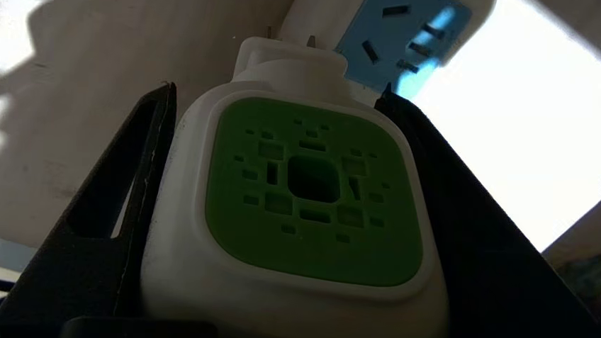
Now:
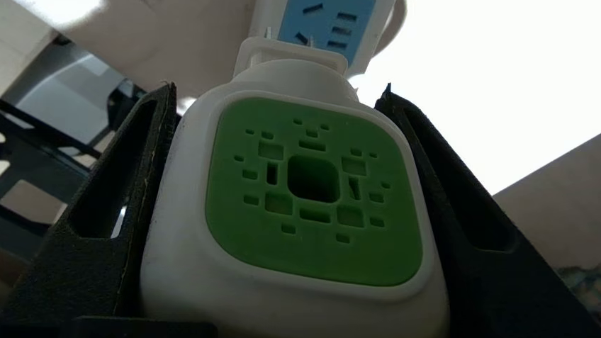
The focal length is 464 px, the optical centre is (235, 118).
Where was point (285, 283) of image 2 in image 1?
on the gripper
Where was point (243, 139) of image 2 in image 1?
on the gripper
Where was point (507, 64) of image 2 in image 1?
[483, 162]
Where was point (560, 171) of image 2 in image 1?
hidden
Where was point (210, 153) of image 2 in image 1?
on the gripper
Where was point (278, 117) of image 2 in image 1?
on the gripper
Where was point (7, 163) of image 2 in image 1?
out of view
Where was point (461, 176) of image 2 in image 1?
on the gripper
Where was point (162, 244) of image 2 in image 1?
on the gripper
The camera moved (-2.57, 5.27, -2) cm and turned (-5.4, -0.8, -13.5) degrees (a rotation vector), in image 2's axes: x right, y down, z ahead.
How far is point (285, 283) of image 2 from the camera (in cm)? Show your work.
Same point in image 1: it moves with the camera, so can't triangulate
Depth by eye ≈ 7.1 cm
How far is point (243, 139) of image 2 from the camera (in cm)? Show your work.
Same point in image 1: it moves with the camera, so can't triangulate
Depth by eye ≈ 8.8 cm
